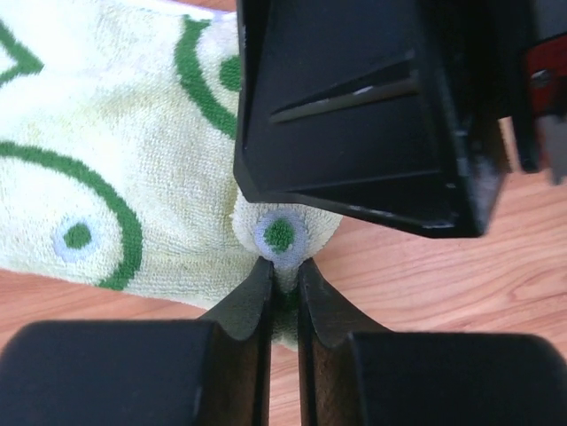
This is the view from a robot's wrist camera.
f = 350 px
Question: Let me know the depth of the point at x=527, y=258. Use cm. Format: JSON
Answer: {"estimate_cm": 14.8}

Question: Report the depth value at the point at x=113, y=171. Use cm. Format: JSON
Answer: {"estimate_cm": 13.1}

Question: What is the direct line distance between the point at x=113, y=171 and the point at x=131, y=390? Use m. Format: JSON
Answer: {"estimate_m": 0.120}

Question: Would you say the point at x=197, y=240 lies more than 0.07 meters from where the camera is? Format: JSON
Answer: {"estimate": true}

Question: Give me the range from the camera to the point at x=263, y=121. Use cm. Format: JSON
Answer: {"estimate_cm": 8.8}

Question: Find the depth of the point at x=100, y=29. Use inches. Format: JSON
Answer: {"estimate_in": 4.9}

